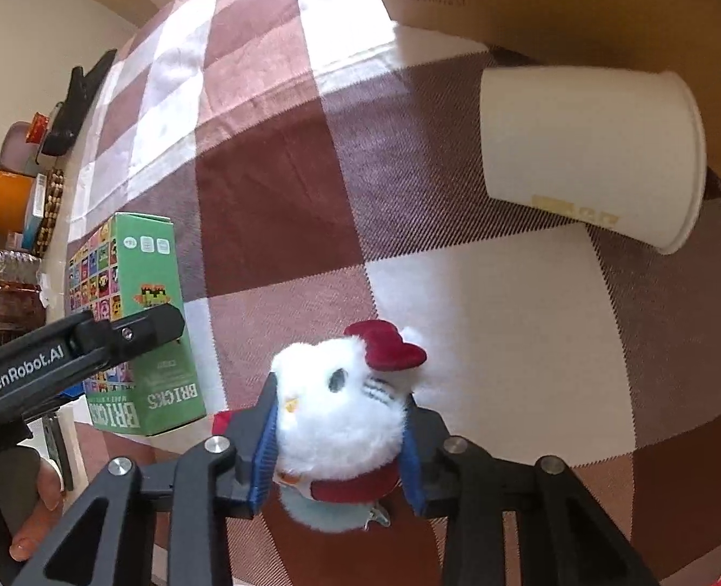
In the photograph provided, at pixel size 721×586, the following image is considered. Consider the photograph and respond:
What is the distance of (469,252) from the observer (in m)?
0.14

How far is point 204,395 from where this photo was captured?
0.18 metres

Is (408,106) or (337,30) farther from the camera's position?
(337,30)

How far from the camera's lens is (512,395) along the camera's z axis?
0.12 m

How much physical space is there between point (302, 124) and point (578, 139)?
149 millimetres

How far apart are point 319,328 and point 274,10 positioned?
270mm

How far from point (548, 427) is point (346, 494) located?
3.51 inches

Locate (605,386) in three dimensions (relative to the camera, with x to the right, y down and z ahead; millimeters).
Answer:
(106, 39, 110)

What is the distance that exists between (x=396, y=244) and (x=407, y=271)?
0.01 meters

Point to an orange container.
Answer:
(3, 201)

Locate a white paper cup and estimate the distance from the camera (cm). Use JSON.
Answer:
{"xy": [590, 158], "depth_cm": 7.7}

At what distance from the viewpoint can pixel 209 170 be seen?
0.656ft

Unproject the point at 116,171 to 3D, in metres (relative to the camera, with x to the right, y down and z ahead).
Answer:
(-0.252, -0.129, 0.261)

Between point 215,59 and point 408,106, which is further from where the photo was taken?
point 215,59

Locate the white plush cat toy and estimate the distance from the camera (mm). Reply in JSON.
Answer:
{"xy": [341, 401], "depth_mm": 89}

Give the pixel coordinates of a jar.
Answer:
(8, 293)

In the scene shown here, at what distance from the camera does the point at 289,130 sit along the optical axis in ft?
0.58

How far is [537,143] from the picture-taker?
3.39 inches

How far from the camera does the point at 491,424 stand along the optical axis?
0.417 feet

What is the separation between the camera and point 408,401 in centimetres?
9.6

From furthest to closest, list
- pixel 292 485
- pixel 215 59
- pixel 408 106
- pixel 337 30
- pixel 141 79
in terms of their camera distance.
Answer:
pixel 141 79
pixel 215 59
pixel 337 30
pixel 408 106
pixel 292 485
